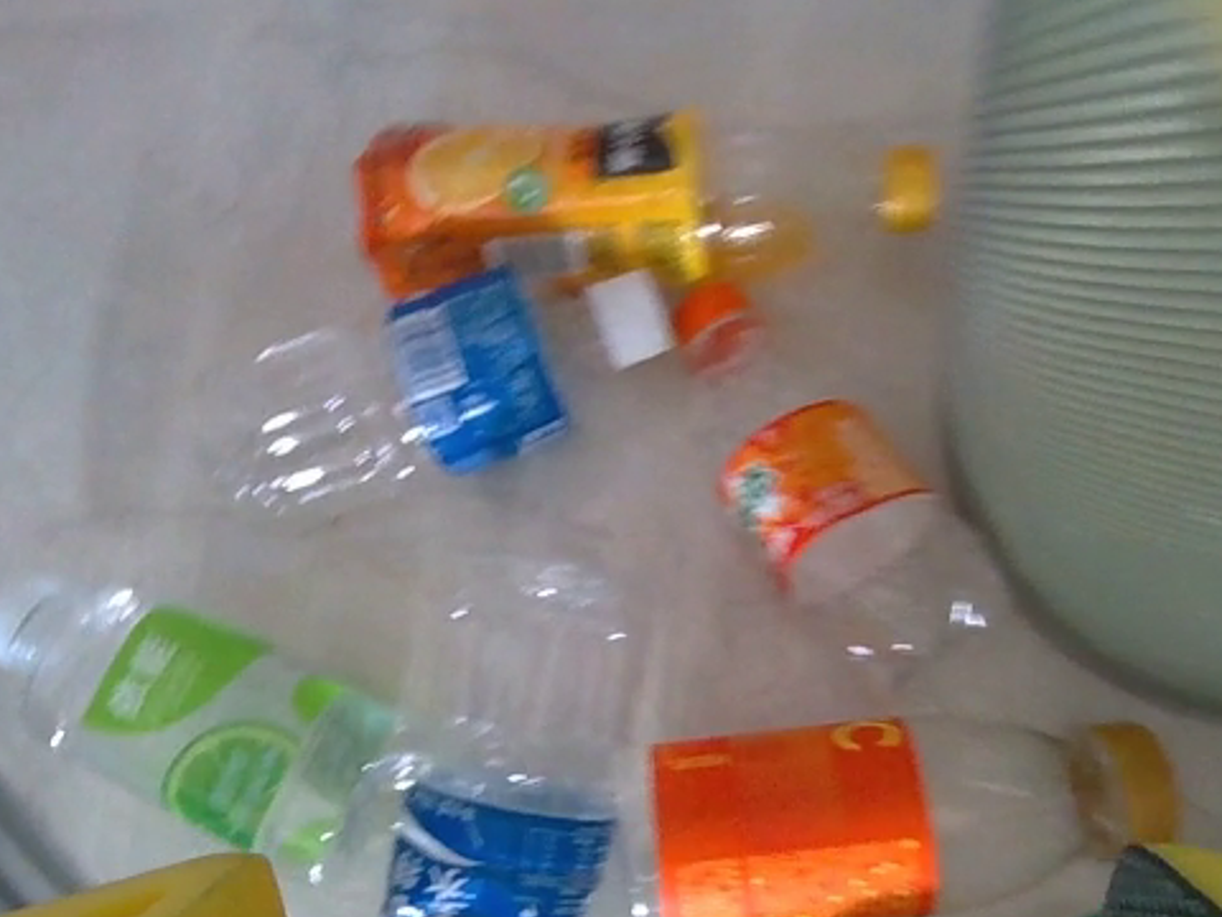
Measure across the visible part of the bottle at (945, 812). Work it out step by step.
Actual span: about 15.9 cm
Edge pixels: (631, 849), (1174, 786)
Span in pixels = sqrt((1174 - 631)^2 + (849 - 786)^2) = 547 px
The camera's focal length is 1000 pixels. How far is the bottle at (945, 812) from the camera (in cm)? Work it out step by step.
Distance = focal length * actual span / span in pixels = 1000 * 15.9 / 547 = 29.1 cm
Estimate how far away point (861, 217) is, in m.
0.39
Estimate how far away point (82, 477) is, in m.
0.39
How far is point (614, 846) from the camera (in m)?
0.33
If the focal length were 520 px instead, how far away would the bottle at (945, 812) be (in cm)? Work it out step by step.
Distance = focal length * actual span / span in pixels = 520 * 15.9 / 547 = 15.1 cm
